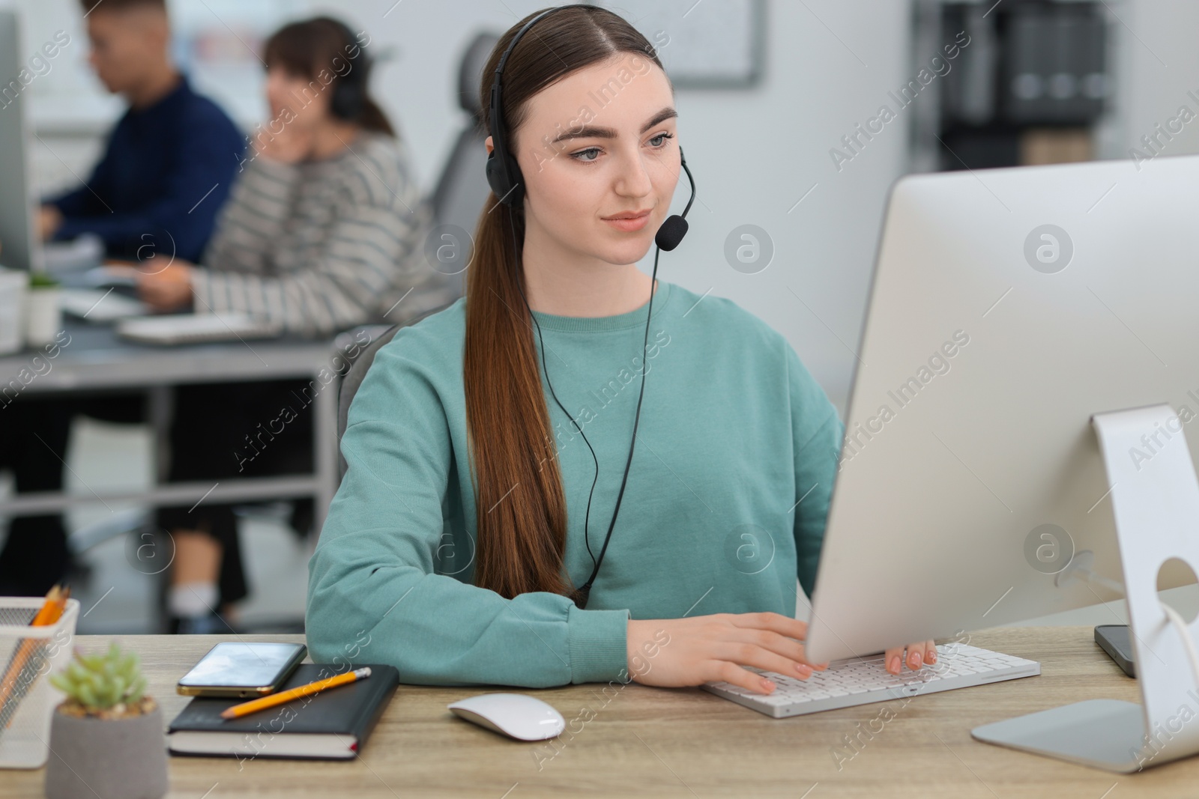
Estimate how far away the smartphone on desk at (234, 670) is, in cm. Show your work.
Edge pixels: (178, 692), (306, 647)
True span parallel to the image plane ≈ 12.1 cm
Span in the image = sqrt((306 - 178)^2 + (692 - 647)^2) = 136 px
Focal length ≈ 2900 px
Distance from the camera = focal length * true span / span in the image = 2900 * 12.1 / 136 = 258.0 cm
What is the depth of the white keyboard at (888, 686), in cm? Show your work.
Edge pixels: (704, 688), (1039, 665)
True span parallel to the image plane ≈ 30.4 cm
Span in the image = sqrt((1039 - 704)^2 + (688 - 665)^2) = 336 px
Distance from the camera = focal length * true span / span in the image = 2900 * 30.4 / 336 = 262.4 cm
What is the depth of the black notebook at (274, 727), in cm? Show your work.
Edge pixels: (182, 710), (381, 713)
True span parallel to the image plane ≈ 17.1 cm
Span in the image = sqrt((381 - 182)^2 + (713 - 710)^2) = 199 px
Distance from the camera = focal length * true span / span in the image = 2900 * 17.1 / 199 = 249.2 cm
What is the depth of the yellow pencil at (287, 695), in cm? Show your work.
Edge pixels: (221, 716), (371, 670)
True span parallel to the image plane ≈ 13.7 cm
Span in the image = sqrt((371 - 221)^2 + (716 - 670)^2) = 157 px
Distance from the camera = focal length * true span / span in the image = 2900 * 13.7 / 157 = 253.1 cm
